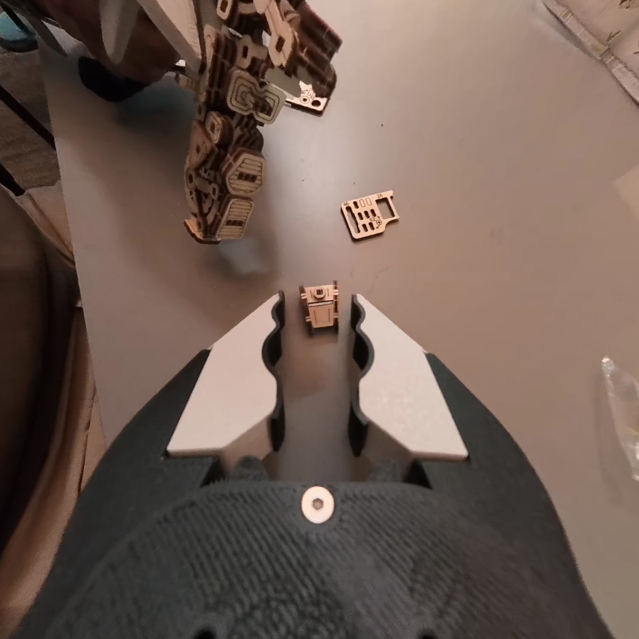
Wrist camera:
[request] For the surface at (241, 232) and the surface at (579, 15), whose distance to the camera is larger?
[reply] surface at (579, 15)
[request] distance from the surface at (362, 32) to the surface at (548, 78) (inches)? Round it. Number only.
[reply] 6
[request] In this picture, how far from the camera is the surface at (613, 258) (inches)? Round it. Number only.
[reply] 7
[request] Is it the case that the surface at (362, 32) is closer to the camera than the surface at (181, 247)?
[reply] Nope.
